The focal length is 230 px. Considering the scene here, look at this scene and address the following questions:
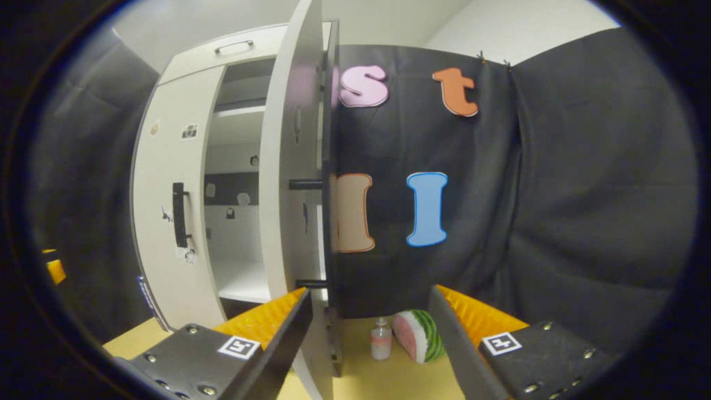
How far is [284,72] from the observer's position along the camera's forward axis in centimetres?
16.1

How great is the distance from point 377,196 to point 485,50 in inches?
50.42

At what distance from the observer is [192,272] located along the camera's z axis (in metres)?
0.382

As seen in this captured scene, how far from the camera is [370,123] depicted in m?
0.784

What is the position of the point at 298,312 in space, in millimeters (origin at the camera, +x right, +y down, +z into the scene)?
(-35, 77, 117)

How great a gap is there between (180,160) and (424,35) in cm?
247.8

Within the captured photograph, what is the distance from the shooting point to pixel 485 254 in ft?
2.636

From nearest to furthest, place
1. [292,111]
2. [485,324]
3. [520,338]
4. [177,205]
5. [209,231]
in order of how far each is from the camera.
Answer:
[520,338]
[485,324]
[292,111]
[177,205]
[209,231]

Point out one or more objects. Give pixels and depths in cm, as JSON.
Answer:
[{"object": "small bottle", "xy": [379, 340], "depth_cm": 55.3}, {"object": "watermelon-slice toy", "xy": [417, 335], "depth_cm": 54.1}]

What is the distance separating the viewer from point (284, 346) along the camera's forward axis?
8.3 cm

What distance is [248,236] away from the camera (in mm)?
712

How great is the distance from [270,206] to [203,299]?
45.3cm

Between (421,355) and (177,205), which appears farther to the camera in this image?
(421,355)

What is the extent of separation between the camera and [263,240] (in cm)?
16.2

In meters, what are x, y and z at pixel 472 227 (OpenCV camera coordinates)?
(0.453, 0.121, 0.783)

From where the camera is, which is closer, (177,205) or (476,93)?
(177,205)

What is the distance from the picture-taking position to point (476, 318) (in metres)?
0.092

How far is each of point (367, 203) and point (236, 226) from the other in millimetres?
483
